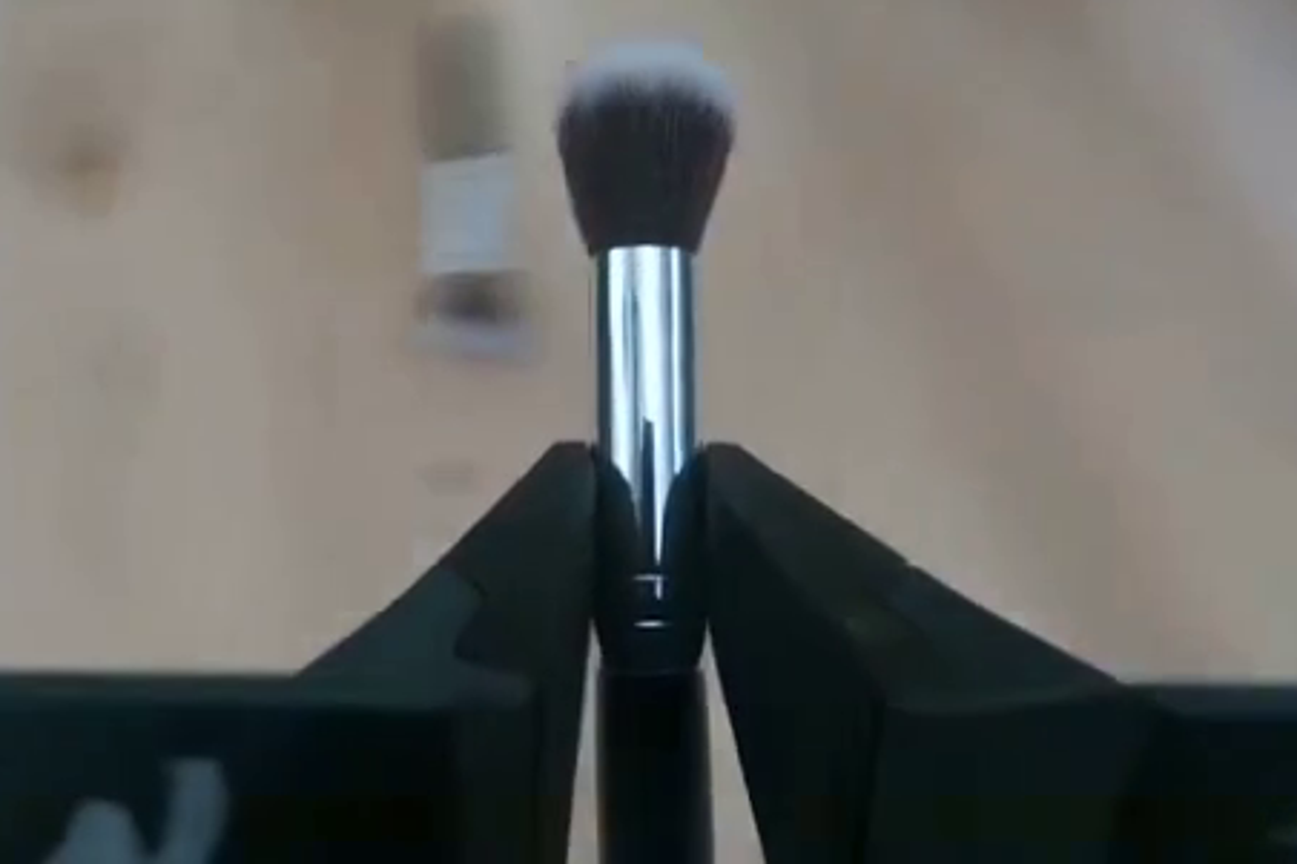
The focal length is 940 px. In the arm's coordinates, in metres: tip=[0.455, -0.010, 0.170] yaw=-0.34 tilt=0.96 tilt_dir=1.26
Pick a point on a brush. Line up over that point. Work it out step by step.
Brush: at (647, 262)
Spot straight below the gripper: (649, 505)
Gap right in the image ≈ 0.000 m
Gap up in the image ≈ 0.018 m
Image right, in the arm's axes = (cos(yaw), sin(yaw)) = (cos(-0.34), sin(-0.34)) = (0.943, -0.333)
Image up, in the arm's axes = (-sin(yaw), cos(yaw)) = (0.333, 0.943)
Move = gap right × image right + gap up × image up = 0.000 × (0.943, -0.333) + 0.018 × (0.333, 0.943) = (0.006, 0.017) m
New position = tip + move = (0.455, -0.010) + (0.006, 0.017) = (0.461, 0.007) m
Length of the move = √(0.006² + 0.017²) = 0.018 m
Lined up before the move (within 0.02 m)? 0.018 < 0.02, so yes
